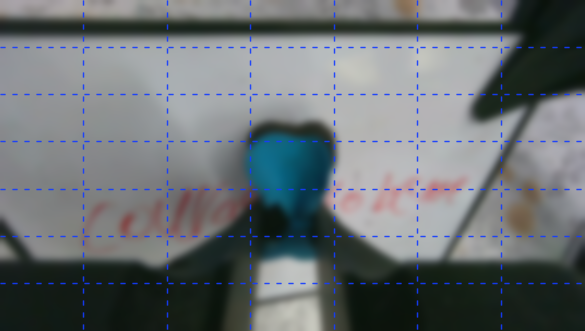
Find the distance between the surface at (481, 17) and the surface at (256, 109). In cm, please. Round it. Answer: Around 43cm.
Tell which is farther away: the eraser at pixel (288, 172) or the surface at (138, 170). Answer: The surface at (138, 170) lies farther out.
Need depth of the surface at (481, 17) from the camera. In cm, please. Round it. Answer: Roughly 41cm from the viewpoint.
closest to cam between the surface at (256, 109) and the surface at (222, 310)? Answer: The surface at (222, 310) sits closer.
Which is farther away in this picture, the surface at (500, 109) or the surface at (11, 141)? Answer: the surface at (500, 109)
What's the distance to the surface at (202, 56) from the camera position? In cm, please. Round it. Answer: Looks like 11cm.
